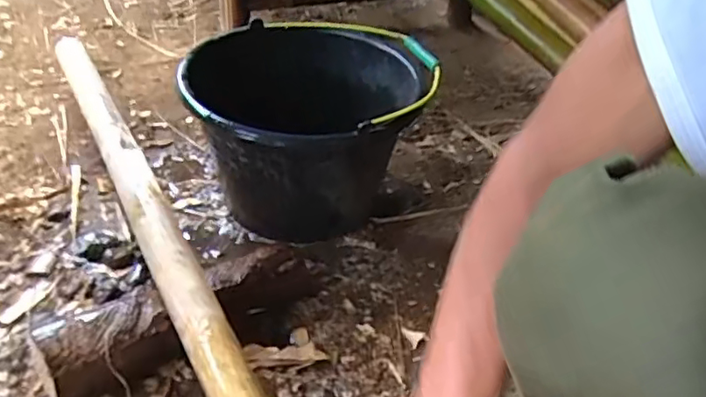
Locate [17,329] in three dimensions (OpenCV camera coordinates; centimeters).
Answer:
(-33.2, 13.0, 60.1)

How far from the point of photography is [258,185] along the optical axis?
67.6 centimetres

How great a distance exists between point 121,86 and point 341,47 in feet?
1.42

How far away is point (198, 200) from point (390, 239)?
25.9 centimetres

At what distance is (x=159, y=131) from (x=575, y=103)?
684 millimetres

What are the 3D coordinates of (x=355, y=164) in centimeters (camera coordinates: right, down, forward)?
(0.2, -3.7, 66.3)

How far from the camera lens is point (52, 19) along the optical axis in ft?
3.90

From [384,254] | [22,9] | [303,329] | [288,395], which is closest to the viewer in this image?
[288,395]

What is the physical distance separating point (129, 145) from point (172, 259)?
0.22 meters

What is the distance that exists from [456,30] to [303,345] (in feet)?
3.11

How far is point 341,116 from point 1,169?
457 mm

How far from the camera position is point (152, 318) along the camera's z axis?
56.4 cm

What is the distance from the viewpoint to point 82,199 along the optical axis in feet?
2.58

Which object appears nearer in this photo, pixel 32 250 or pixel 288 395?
pixel 288 395

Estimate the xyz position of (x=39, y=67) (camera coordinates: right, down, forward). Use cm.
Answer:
(-53.1, -22.1, 102.9)

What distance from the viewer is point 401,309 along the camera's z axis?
0.68 metres

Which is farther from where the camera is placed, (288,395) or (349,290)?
(349,290)

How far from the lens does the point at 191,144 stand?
0.90 meters

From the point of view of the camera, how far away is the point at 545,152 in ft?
1.31

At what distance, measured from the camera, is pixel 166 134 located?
2.977 feet

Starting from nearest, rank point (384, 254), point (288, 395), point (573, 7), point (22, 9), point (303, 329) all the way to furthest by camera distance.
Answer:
point (288, 395), point (303, 329), point (384, 254), point (573, 7), point (22, 9)

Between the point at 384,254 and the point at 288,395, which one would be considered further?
the point at 384,254

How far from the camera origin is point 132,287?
662 millimetres
